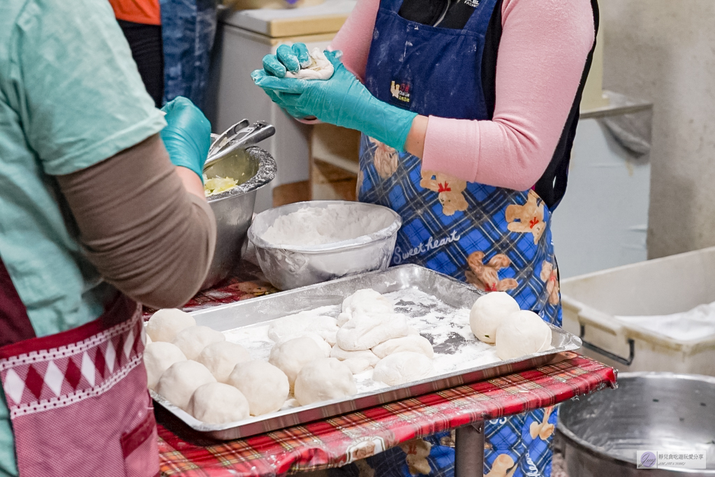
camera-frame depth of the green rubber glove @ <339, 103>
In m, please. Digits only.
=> 1.70
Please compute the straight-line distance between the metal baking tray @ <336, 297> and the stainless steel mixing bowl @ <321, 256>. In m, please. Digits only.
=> 0.06
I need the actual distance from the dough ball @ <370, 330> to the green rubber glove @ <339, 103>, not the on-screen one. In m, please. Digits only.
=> 0.36
